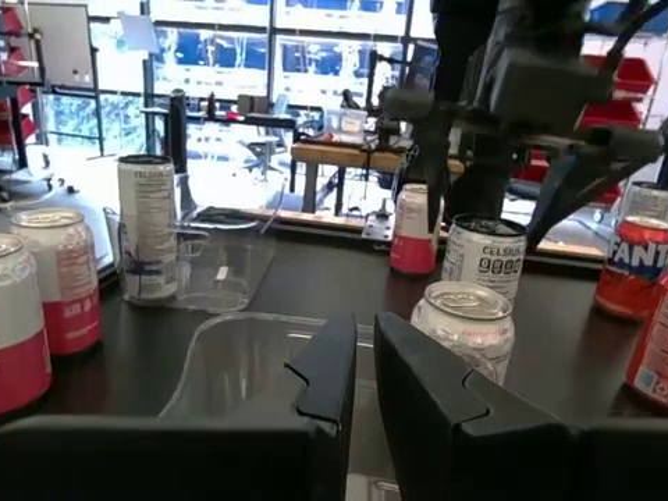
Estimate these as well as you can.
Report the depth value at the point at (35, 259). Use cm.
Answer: 37.5 cm
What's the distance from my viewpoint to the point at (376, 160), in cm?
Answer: 245.1 cm
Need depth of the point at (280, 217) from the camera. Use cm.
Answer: 88.9 cm
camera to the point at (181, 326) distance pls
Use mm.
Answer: 491 mm
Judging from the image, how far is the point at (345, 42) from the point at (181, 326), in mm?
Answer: 4159 mm
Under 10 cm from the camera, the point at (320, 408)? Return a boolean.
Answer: true
